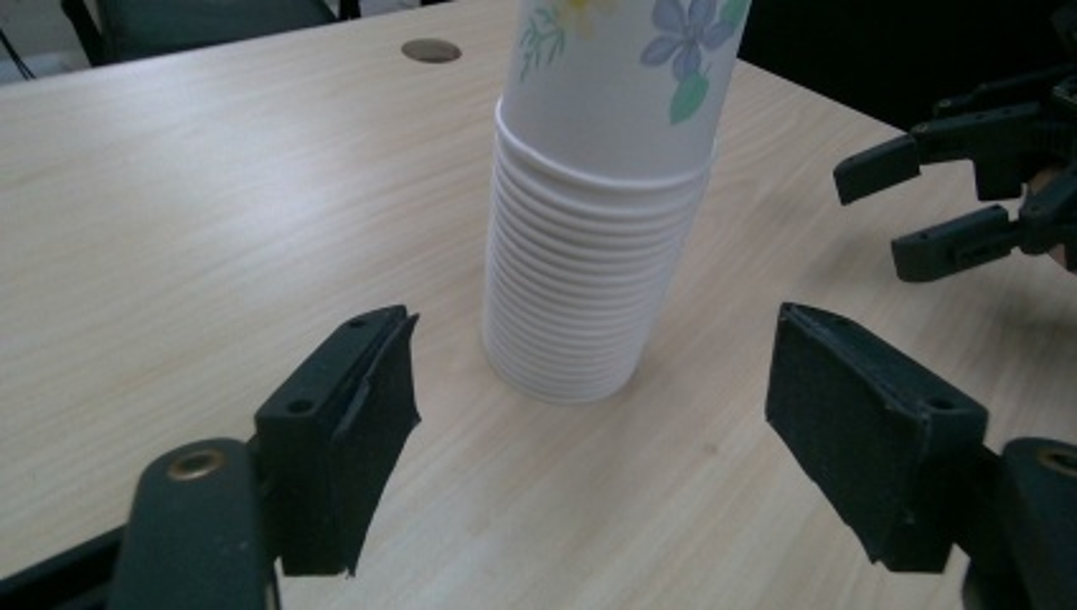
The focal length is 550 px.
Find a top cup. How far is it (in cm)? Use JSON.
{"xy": [623, 62], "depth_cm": 13.6}
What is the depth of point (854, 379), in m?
0.08
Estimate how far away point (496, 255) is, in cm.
20.1
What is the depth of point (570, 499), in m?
0.20
